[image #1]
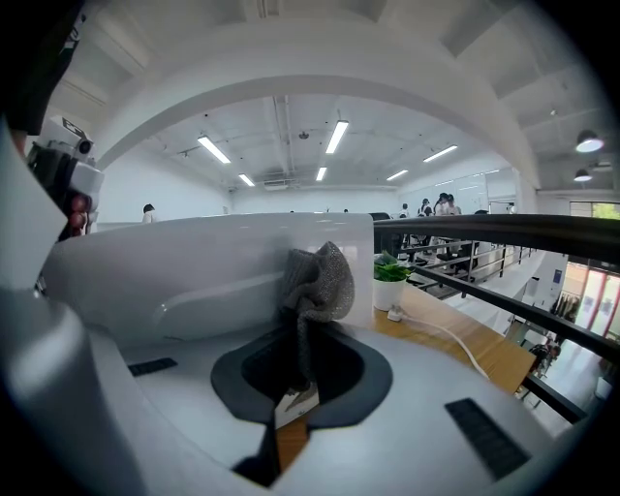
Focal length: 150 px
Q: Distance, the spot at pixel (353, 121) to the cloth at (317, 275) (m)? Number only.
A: 3.98
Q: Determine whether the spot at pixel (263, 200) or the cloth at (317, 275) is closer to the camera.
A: cloth at (317, 275)
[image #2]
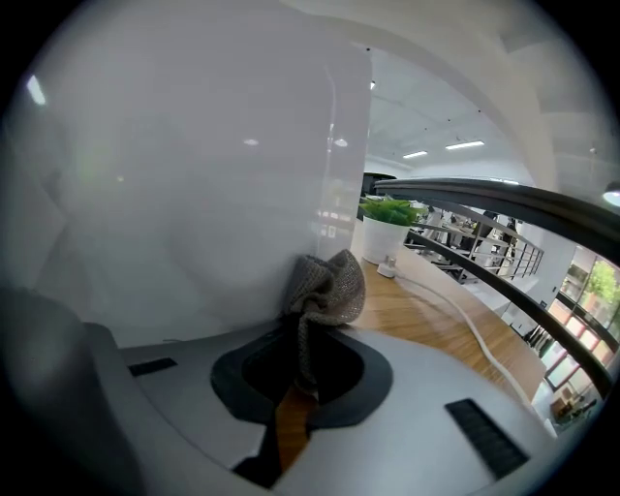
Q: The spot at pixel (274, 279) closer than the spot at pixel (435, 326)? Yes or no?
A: yes
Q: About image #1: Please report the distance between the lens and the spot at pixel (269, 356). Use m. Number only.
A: 0.07
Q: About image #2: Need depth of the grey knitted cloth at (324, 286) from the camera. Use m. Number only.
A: 0.10
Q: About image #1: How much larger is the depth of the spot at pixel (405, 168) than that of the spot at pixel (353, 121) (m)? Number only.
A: 1.82
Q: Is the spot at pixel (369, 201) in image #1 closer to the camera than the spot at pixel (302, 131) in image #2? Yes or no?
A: no
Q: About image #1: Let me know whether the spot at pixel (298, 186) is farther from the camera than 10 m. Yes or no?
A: no
